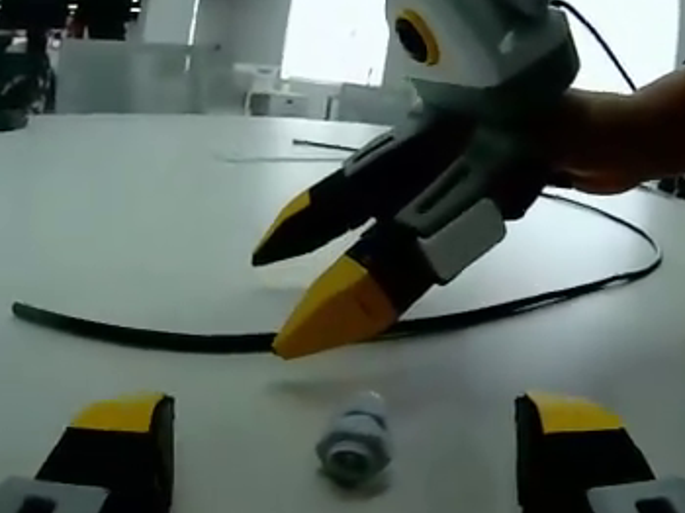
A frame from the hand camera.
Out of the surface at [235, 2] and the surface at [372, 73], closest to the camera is the surface at [372, 73].
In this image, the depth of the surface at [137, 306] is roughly 198 millimetres.
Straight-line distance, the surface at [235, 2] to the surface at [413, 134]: 6687 millimetres.
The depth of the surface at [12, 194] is 303 millimetres.
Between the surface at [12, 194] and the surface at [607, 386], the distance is 489 millimetres.
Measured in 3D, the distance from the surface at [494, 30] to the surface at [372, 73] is 3809 millimetres.
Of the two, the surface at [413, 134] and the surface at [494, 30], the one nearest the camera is the surface at [494, 30].
